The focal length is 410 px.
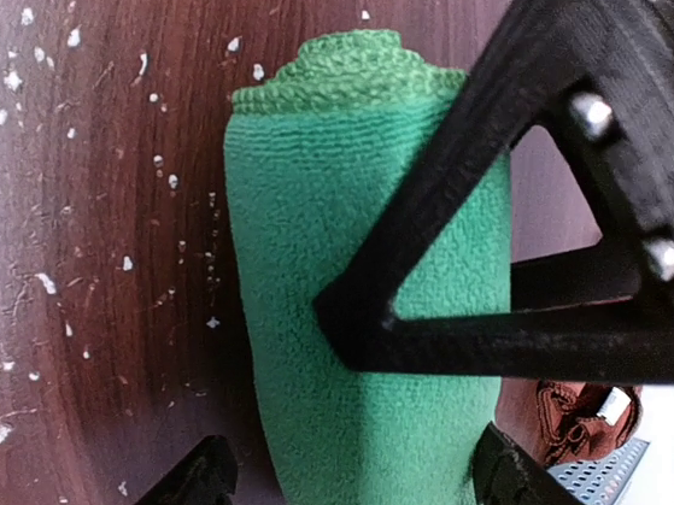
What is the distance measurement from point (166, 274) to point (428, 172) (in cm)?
7.1

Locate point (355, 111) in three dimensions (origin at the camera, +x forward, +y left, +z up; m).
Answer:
(0.064, -0.003, 0.023)

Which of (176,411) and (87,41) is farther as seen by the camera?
(176,411)

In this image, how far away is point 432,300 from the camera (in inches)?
2.81

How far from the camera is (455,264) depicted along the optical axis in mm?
70

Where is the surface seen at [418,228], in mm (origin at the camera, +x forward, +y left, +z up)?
(63, -13, 4)

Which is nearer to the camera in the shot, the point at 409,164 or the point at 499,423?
the point at 409,164

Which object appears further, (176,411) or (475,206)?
(176,411)

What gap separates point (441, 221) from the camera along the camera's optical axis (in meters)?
0.06

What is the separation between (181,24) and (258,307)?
7.1 centimetres

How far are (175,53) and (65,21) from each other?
29 millimetres

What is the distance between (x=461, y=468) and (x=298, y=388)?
0.151ft

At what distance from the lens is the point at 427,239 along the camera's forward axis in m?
0.06

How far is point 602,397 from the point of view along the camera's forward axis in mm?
248

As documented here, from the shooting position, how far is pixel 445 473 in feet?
0.28

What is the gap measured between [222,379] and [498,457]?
78 mm

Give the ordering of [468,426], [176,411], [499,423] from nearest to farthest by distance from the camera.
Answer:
[468,426] < [176,411] < [499,423]

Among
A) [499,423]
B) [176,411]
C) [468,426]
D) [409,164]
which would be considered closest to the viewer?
[409,164]

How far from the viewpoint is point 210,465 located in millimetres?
81

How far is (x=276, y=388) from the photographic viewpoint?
89mm

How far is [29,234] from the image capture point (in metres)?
0.08

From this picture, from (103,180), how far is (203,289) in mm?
39

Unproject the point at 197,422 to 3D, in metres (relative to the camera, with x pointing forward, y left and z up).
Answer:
(0.111, 0.042, -0.051)
